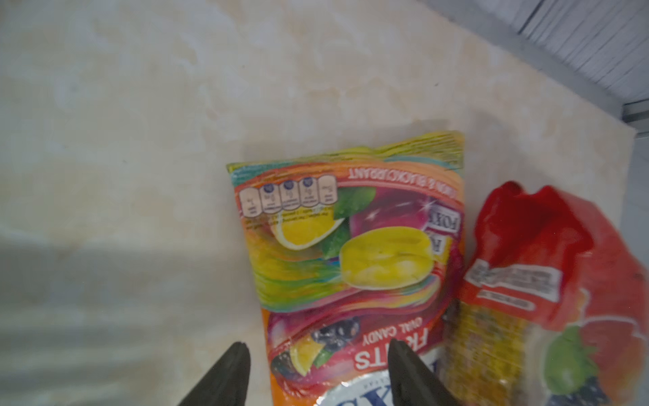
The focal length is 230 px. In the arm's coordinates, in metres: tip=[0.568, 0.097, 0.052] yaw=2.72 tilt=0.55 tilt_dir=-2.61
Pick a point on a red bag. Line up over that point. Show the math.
Red bag: at (547, 267)
Going straight down, the gripper lands at: (315, 336)
Gap right in the image ≈ 0.103 m
Gap up in the image ≈ 0.029 m
Image right, in the arm's axes = (cos(yaw), sin(yaw)) = (cos(2.72), sin(2.72)) = (-0.912, 0.409)
Image up, in the arm's axes = (-sin(yaw), cos(yaw)) = (-0.409, -0.912)
Move = gap right × image right + gap up × image up = 0.103 × (-0.912, 0.409) + 0.029 × (-0.409, -0.912) = (-0.106, 0.016) m
Target = tip + move = (0.568, 0.097) + (-0.106, 0.016) = (0.462, 0.113) m
Length of the move = √((-0.106)² + 0.016²) = 0.107 m
Lined up to begin with (within 0.02 m)? 0.107 ≥ 0.02, so no
